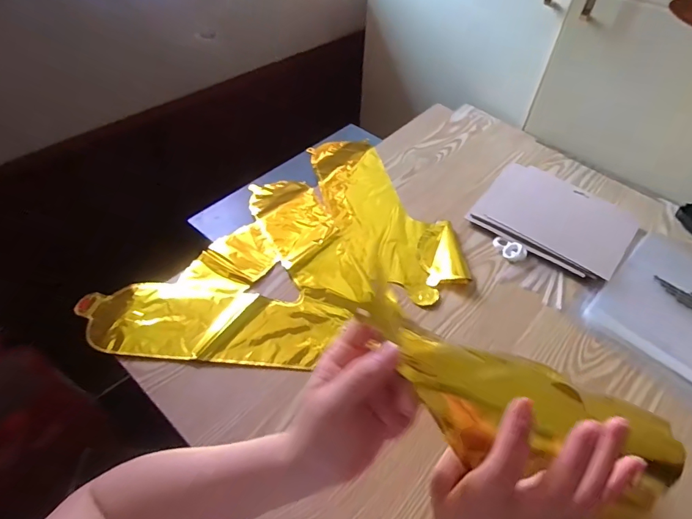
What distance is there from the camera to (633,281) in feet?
2.089

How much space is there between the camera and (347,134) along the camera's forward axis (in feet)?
2.933

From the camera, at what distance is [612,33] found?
2.275ft

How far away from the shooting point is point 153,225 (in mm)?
1100

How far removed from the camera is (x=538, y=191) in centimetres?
74.2

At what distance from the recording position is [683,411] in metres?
0.522

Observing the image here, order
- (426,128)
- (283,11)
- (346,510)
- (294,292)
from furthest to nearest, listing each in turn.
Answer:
1. (283,11)
2. (426,128)
3. (294,292)
4. (346,510)

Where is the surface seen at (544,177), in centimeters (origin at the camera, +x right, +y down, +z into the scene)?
(34.6, -14.2, 77.0)

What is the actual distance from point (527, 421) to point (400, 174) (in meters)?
0.607

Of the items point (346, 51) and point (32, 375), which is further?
point (346, 51)

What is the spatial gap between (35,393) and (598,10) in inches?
54.85

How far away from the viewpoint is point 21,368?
1.017 meters

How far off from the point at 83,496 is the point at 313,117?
123.1 cm

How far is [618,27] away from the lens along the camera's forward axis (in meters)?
0.684

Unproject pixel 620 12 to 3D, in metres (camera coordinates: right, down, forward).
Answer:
(0.417, -0.375, 0.672)

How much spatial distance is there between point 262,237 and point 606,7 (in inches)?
24.91

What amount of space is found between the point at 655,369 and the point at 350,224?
0.454 metres

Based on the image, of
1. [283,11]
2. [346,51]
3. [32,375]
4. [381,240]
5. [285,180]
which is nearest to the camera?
[381,240]

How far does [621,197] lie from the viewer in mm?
768

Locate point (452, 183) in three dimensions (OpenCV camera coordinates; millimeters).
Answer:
(188, -135, 782)

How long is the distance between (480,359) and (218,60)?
1106 millimetres

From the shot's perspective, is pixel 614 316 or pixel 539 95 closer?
pixel 614 316

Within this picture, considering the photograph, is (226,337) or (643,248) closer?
(226,337)
